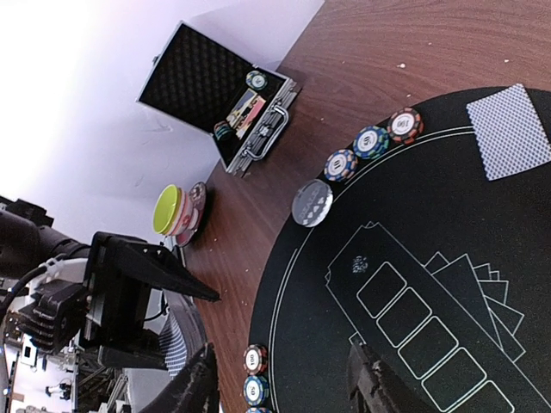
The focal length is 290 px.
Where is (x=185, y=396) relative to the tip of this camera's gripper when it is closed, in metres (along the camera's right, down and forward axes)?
(-0.026, -0.005, -0.031)

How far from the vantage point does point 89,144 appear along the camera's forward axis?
1.963 feet

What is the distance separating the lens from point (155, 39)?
21.33 inches

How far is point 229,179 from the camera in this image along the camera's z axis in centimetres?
58.9

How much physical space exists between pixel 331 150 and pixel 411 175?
0.438 feet

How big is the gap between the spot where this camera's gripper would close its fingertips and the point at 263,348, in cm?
27.3

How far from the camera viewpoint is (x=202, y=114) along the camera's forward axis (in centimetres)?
66.2

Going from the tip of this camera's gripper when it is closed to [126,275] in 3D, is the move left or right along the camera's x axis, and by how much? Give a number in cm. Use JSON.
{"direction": "left", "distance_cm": 11.9}

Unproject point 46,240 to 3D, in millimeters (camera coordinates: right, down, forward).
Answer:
(-216, 34, 208)

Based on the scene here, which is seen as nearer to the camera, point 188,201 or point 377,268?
point 377,268

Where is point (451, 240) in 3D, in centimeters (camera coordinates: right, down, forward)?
(14.1, 3.0, 21.1)

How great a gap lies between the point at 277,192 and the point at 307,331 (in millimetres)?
213

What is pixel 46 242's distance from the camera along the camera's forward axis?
0.208 metres

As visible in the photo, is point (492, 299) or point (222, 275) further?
point (222, 275)

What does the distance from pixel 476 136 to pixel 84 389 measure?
13.067ft

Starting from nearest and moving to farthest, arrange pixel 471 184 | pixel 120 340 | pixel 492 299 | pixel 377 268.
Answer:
pixel 492 299 → pixel 120 340 → pixel 471 184 → pixel 377 268

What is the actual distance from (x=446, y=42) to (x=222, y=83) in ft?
1.645

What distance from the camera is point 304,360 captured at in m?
0.283

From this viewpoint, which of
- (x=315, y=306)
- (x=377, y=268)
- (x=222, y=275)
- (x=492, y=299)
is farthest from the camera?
(x=222, y=275)

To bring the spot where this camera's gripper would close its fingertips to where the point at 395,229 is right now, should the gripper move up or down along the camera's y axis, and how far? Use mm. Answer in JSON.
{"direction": "up", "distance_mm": 31}

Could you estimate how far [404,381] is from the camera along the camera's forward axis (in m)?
0.194

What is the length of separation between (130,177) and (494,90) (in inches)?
29.78

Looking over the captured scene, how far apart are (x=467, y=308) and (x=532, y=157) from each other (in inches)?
5.14

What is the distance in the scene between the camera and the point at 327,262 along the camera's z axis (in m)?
0.310

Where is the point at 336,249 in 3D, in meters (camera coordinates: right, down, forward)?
(0.060, 0.048, 0.308)

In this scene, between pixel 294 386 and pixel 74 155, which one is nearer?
pixel 294 386

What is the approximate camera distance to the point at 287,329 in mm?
319
